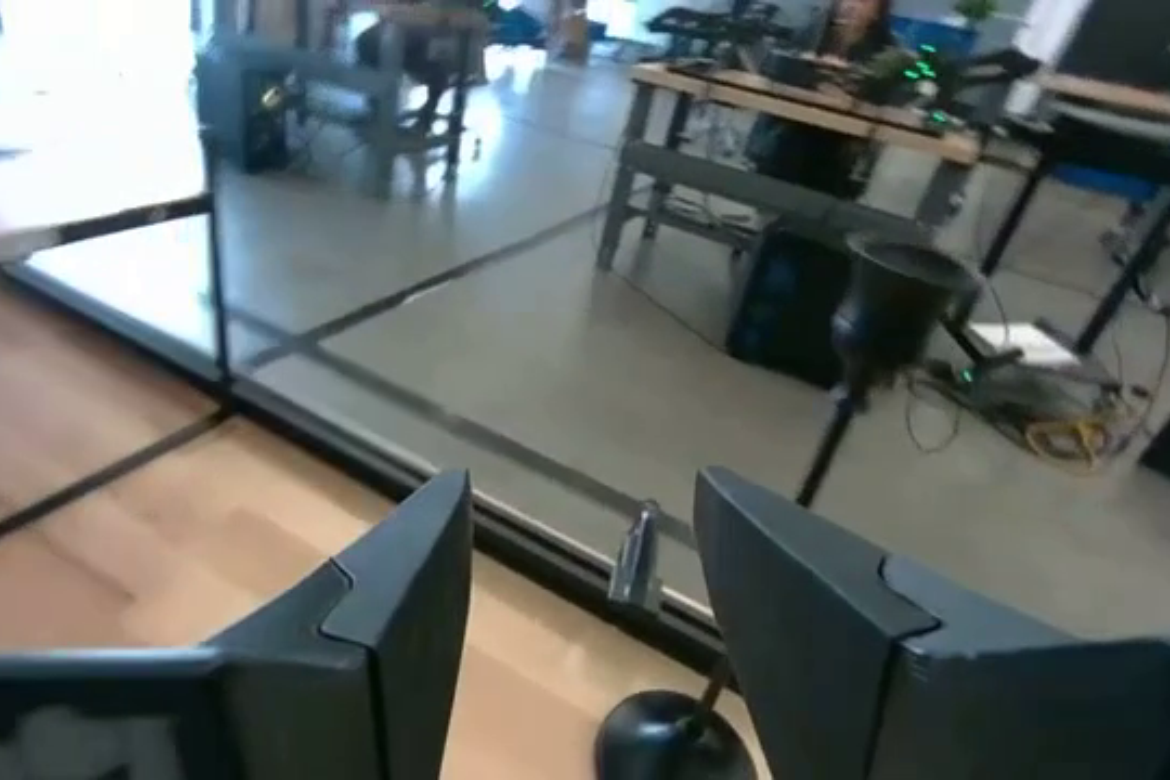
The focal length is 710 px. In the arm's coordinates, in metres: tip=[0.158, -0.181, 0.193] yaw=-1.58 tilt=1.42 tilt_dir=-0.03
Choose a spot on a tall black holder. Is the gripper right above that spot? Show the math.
Tall black holder: at (668, 739)
Going straight down, the gripper lands: below the image
Offset right in the image ~ 0.068 m
Offset up in the image ~ 0.090 m
Image right, in the arm's axes = (cos(yaw), sin(yaw)) = (cos(-1.58), sin(-1.58)) = (-0.009, -1.000)
Image up, in the arm's axes = (-sin(yaw), cos(yaw)) = (1.000, -0.009)
Move = offset right * image right + offset up * image up = 0.068 * (-0.009, -1.000) + 0.090 * (1.000, -0.009) = (0.089, -0.069) m
New position = tip + move = (0.158, -0.181) + (0.089, -0.069) = (0.247, -0.250) m
Length of the move = sqrt(0.089**2 + (-0.069)**2) = 0.113 m
Lined up (within 0.02 m)? 0.113 >= 0.02, so no
